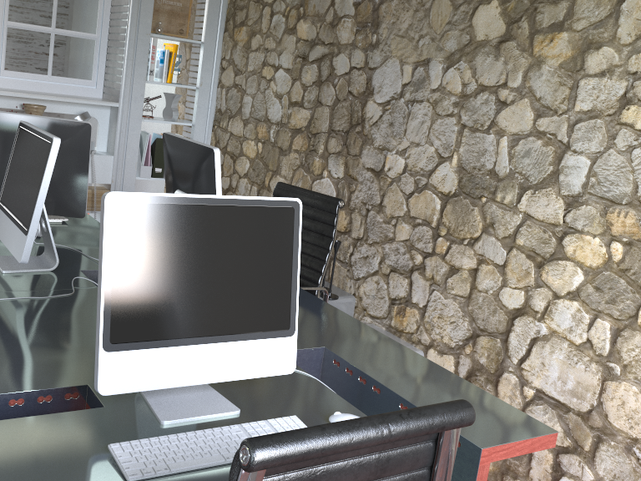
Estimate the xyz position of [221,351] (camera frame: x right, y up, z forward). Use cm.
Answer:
(-22, -25, 166)

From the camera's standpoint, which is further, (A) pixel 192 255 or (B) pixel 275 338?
(B) pixel 275 338

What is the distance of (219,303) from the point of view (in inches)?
64.8

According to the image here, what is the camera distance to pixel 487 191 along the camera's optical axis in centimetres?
310

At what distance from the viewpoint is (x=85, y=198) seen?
10.0 feet

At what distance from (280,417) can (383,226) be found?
79.8 inches

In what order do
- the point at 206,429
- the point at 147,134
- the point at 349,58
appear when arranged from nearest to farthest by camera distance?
1. the point at 206,429
2. the point at 349,58
3. the point at 147,134

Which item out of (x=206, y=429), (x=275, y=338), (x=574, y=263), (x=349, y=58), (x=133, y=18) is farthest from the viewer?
(x=133, y=18)

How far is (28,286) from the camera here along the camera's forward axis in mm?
2341

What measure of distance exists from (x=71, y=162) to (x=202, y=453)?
1845mm

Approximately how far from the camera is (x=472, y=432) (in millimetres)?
1786

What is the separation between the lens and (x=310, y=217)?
327cm

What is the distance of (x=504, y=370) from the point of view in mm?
3032

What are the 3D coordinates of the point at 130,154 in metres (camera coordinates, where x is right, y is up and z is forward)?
(-1.26, 0.57, 4.84)

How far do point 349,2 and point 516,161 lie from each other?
141 centimetres

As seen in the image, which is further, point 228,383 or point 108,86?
point 108,86

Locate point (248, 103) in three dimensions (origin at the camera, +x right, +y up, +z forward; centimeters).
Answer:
(-47, 88, 472)

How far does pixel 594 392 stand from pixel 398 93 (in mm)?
1615

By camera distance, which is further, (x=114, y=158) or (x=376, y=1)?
(x=114, y=158)

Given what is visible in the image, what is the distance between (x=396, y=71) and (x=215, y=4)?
1.91m

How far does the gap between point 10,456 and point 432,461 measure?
772 millimetres

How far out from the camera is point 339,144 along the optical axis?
3918mm

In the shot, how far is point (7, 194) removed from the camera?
2581 mm
